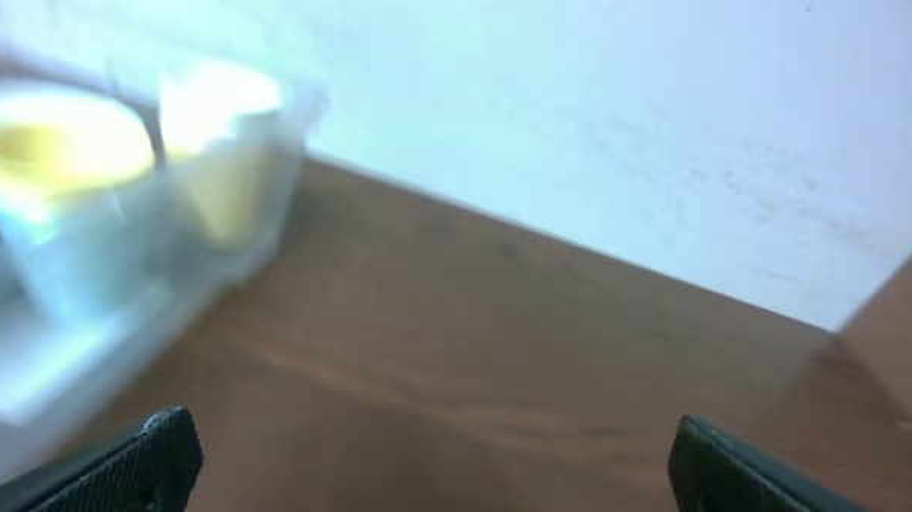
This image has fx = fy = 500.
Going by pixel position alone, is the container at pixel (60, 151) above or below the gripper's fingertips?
Above.
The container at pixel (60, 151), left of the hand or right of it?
Left.
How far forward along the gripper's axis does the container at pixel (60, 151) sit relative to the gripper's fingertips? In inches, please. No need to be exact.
About 9 inches.
